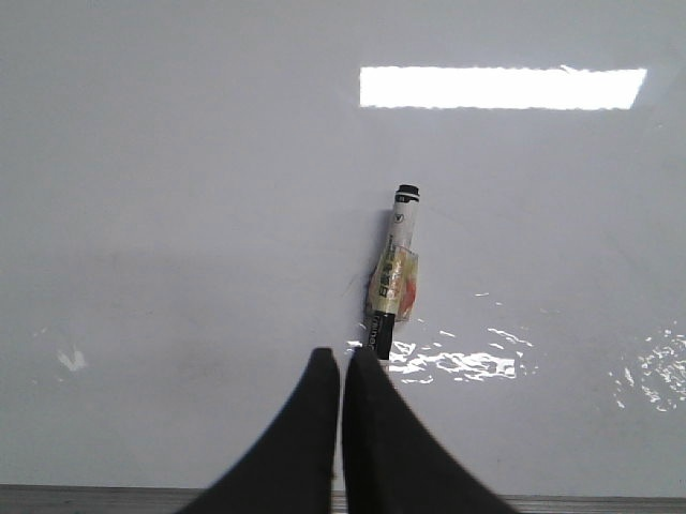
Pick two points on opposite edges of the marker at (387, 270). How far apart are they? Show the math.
Actual size ≈ 1.6 cm
Opposite edges: (376, 268), (402, 273)
Size in pixels = √((402 − 376)² + (273 − 268)²) = 26 px
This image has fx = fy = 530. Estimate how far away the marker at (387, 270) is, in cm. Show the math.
Depth = focal length × actual size / size in pixels = 530 × 1.6 / 26 = 32.6 cm
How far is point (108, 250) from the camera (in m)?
0.335
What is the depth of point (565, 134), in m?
0.366
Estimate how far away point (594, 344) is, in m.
0.345
